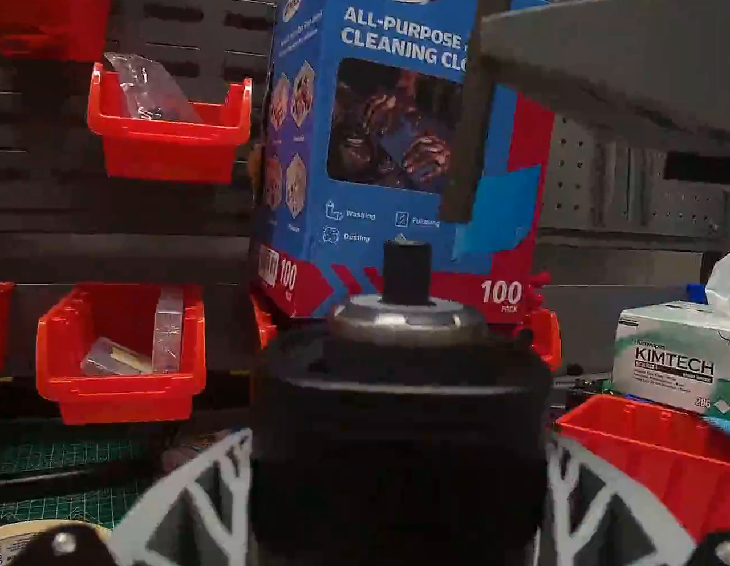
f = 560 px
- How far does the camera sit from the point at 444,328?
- 0.111 meters
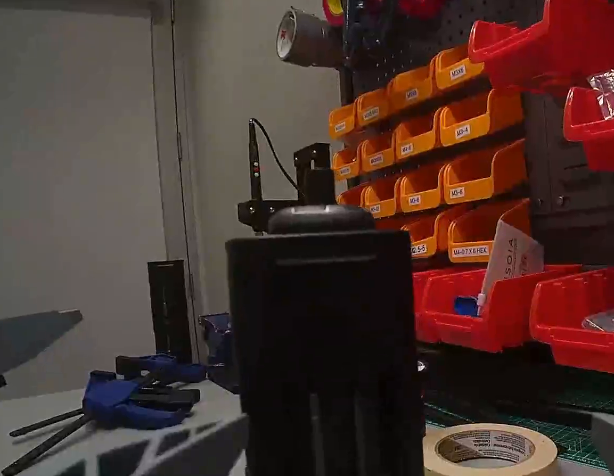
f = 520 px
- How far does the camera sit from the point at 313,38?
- 0.903 meters
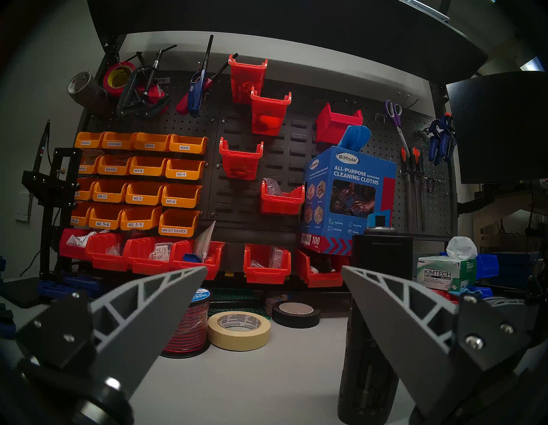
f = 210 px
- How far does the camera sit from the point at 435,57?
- 0.627 meters
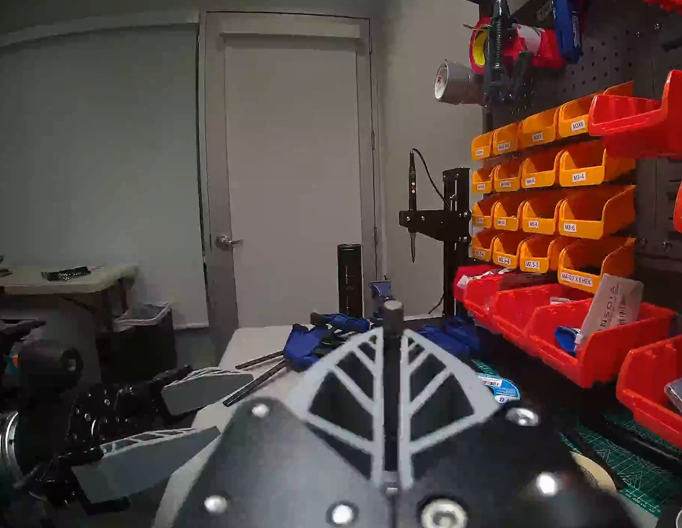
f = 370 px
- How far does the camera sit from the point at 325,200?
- 2.419 meters
